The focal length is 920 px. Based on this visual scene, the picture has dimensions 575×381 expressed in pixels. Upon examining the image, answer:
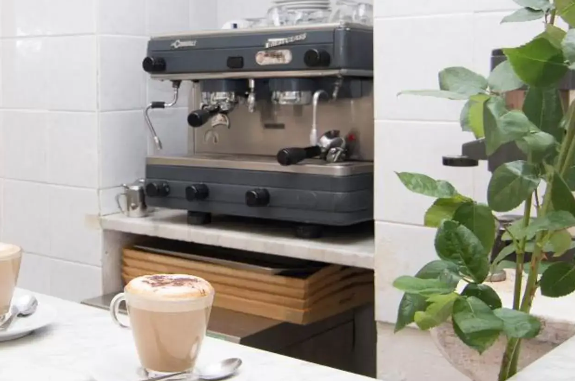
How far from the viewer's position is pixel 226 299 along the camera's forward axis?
2.80m

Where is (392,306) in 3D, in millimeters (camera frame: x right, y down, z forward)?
(263, 294, 2425)

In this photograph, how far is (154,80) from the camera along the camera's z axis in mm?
3135

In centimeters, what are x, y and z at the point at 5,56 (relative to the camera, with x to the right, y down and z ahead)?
(-100, -47, 314)

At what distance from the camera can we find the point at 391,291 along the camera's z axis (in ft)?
7.95

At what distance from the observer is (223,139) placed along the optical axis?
2975 millimetres

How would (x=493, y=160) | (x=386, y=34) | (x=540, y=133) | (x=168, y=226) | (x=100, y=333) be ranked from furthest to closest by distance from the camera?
(x=168, y=226)
(x=386, y=34)
(x=493, y=160)
(x=100, y=333)
(x=540, y=133)

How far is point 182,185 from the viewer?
9.09 ft

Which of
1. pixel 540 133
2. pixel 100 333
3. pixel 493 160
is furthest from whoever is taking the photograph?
pixel 493 160

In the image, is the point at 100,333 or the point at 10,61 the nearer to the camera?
the point at 100,333

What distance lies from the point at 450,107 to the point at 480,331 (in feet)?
4.75

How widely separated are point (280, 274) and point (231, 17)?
114 cm

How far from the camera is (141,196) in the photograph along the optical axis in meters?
2.98

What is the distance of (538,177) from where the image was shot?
0.91m

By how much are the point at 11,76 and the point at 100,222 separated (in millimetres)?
654

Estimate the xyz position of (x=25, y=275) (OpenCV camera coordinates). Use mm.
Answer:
(-923, 302, 3174)

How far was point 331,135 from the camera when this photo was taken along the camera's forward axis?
266cm

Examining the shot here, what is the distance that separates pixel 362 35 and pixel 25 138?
4.25 feet

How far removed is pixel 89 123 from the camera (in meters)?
2.93

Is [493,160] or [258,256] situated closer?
[493,160]

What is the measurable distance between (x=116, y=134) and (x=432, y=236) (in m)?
1.17

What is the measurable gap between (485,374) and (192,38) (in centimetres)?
181

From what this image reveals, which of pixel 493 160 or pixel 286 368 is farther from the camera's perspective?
pixel 493 160
